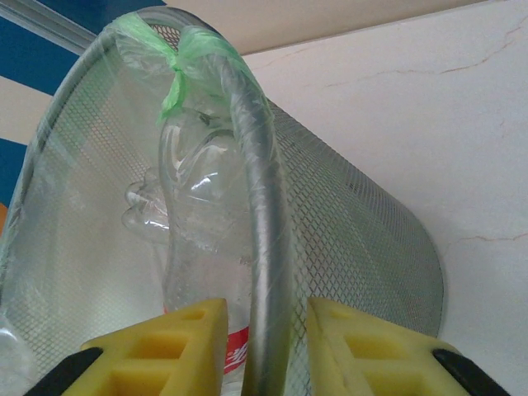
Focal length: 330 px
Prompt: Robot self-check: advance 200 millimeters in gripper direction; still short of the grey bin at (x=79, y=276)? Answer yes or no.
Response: No.

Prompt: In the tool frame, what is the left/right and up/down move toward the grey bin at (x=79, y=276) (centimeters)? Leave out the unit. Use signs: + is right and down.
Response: -14.5, 9.5

